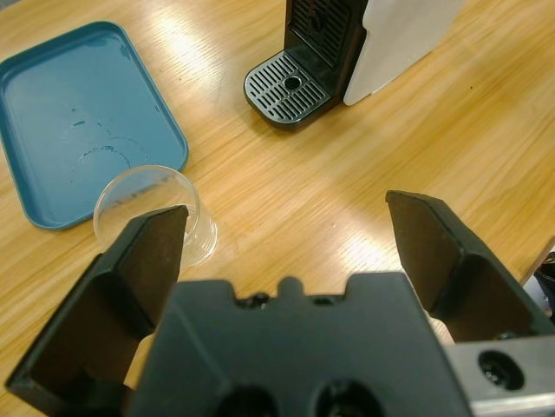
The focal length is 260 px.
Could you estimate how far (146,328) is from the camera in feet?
0.28

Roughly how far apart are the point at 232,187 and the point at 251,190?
0.02 metres

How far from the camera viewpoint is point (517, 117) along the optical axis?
1.083 feet

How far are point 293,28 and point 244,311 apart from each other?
304mm

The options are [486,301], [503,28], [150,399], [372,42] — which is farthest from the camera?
[503,28]

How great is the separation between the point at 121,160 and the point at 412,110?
34.6 cm

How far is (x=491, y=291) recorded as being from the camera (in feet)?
0.23

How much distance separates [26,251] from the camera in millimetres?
247

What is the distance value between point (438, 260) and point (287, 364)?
6.5cm

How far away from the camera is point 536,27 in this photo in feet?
1.25

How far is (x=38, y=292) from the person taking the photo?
23.9cm

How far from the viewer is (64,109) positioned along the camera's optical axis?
28.8 centimetres

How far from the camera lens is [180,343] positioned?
4.7cm

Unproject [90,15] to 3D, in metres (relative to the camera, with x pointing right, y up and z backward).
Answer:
(-0.254, 0.276, -0.327)

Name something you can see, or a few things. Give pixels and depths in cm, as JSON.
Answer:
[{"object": "white coffee machine", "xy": [348, 43], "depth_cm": 22.7}]

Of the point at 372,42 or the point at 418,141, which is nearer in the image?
the point at 372,42

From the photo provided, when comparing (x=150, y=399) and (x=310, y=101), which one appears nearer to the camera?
(x=150, y=399)

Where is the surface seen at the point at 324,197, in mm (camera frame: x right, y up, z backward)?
(46, 30, -284)
